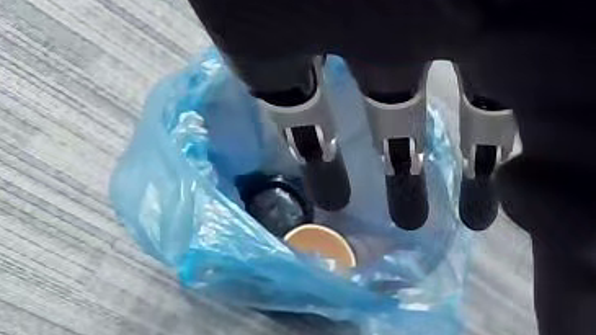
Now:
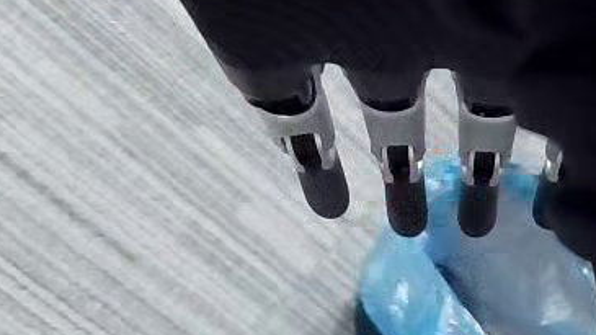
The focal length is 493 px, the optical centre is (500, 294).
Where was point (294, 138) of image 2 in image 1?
on the gripper
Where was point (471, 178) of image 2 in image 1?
on the gripper
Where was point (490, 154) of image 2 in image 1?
on the gripper
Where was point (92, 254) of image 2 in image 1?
out of view
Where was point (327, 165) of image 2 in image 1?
on the gripper
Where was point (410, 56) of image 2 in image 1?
on the gripper
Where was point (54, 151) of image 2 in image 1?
out of view
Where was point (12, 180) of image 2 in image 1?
out of view
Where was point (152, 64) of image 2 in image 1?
out of view
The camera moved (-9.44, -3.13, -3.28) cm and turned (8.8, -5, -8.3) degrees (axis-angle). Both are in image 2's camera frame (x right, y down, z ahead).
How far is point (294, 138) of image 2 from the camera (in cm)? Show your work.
In image 1: it moves with the camera, so can't triangulate
Depth: about 13.3 cm
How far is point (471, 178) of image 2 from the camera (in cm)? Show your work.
In image 1: it moves with the camera, so can't triangulate
Depth: about 14.1 cm
